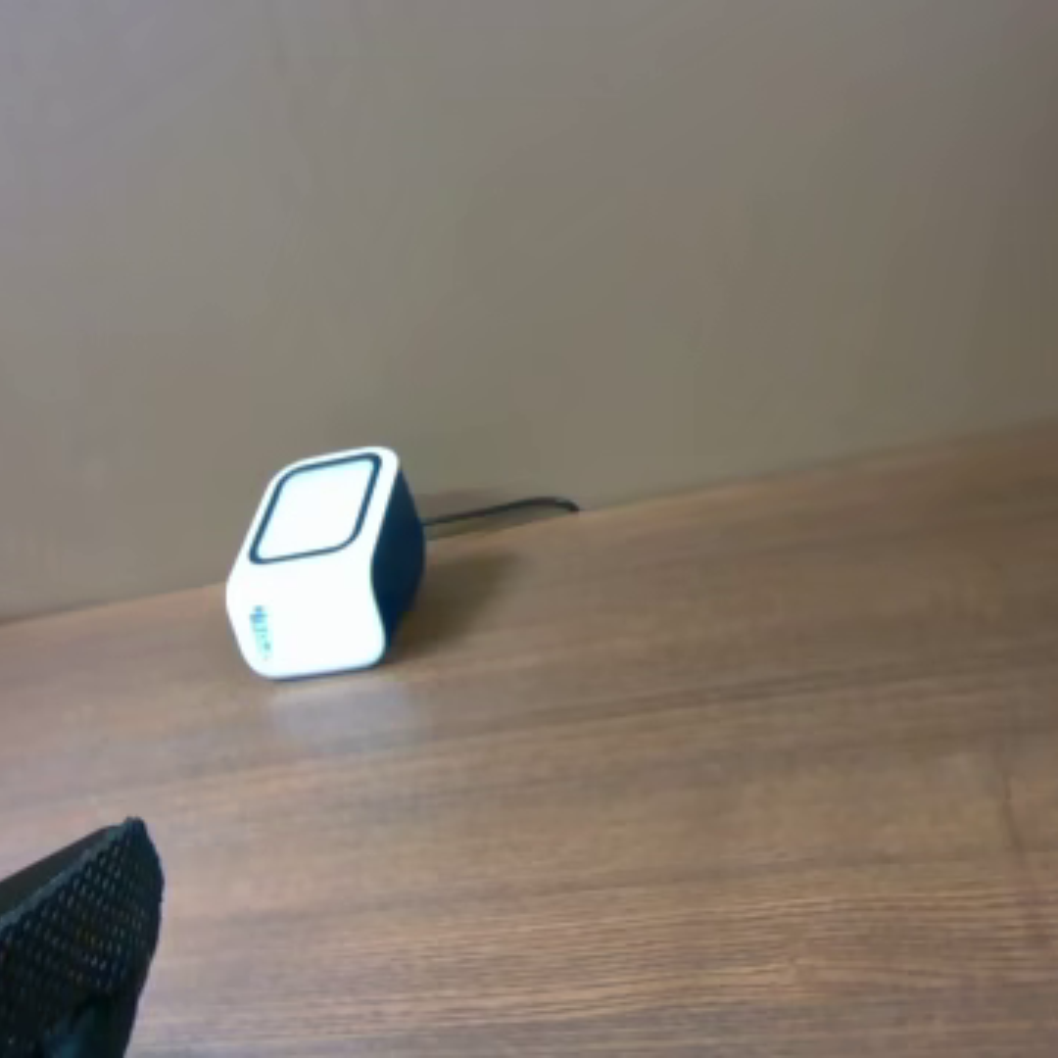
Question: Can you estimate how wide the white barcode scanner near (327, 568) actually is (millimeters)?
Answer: About 115 millimeters.

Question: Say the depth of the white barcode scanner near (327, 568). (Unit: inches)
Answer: About 20.1 inches.

